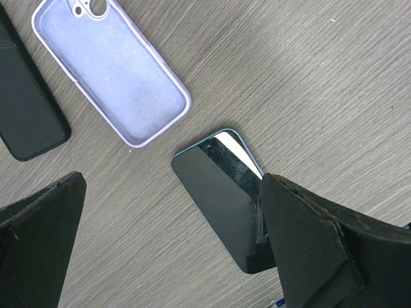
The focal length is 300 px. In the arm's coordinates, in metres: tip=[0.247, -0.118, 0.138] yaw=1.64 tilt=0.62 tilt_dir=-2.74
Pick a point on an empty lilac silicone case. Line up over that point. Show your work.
Empty lilac silicone case: pixel (111, 56)
Going straight down, the gripper lands at: (211, 122)
Offset right in the picture: about -0.089 m
Offset up in the picture: about 0.056 m
Picture right, in the arm's axes = (cos(yaw), sin(yaw)) = (cos(1.64), sin(1.64)) = (-0.069, 0.998)
Picture up, in the arm's axes = (-sin(yaw), cos(yaw)) = (-0.998, -0.069)
Move = offset right * picture right + offset up * picture up = -0.089 * (-0.069, 0.998) + 0.056 * (-0.998, -0.069) = (-0.050, -0.093) m
Target = tip + move = (0.247, -0.118) + (-0.050, -0.093) = (0.197, -0.211) m
Distance to move = sqrt((-0.050)^2 + (-0.093)^2) = 0.106 m
Already lined up (within 0.02 m)? 0.106 >= 0.02, so no
